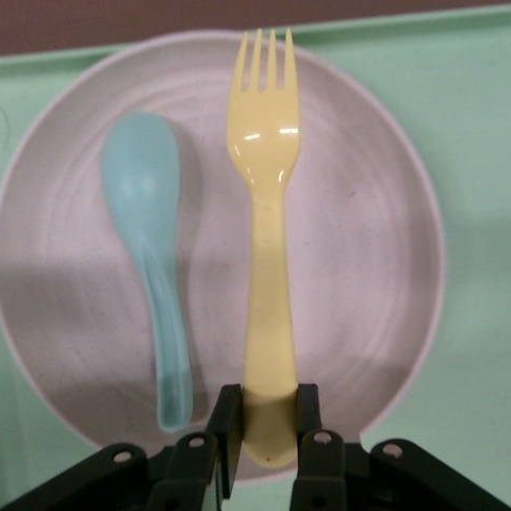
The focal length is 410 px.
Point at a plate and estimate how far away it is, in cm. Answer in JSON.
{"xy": [365, 252], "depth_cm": 19.9}
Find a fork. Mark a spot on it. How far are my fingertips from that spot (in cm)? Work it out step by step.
Where the fingertips would meet: pixel (269, 407), depth: about 16.4 cm
Fork: pixel (264, 135), depth: about 14.6 cm
Forward = object depth - fingertip depth = 14.6 - 16.4 = -1.8 cm
Right of the fingertips: about -0.1 cm
Down from the fingertips: about -10.3 cm
Straight-line distance = sqrt(forward^2 + right^2 + down^2) = sqrt((-1.8)^2 + (-0.1)^2 + (-10.3)^2) = 10.5 cm
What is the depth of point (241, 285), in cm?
19.9
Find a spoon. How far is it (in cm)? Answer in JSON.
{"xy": [141, 160], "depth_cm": 17.1}
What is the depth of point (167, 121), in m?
0.188
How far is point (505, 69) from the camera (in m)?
0.191
